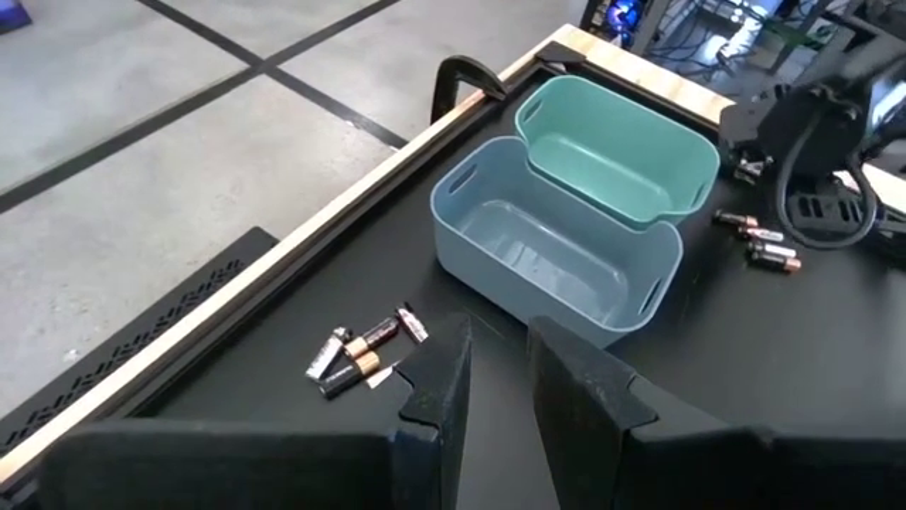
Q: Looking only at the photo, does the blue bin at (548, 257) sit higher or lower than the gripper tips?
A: higher
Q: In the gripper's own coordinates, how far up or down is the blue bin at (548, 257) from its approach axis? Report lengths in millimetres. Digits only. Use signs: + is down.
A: 103
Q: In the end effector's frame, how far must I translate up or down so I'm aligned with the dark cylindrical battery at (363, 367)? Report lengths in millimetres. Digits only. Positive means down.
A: 149
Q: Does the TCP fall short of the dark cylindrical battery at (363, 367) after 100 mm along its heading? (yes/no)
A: yes
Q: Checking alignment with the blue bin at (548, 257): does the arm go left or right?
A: right
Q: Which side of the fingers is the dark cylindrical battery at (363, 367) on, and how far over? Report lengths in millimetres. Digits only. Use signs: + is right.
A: -86
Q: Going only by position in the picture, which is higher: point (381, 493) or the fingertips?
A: the fingertips
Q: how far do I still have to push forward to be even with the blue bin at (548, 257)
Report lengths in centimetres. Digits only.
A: 34.6
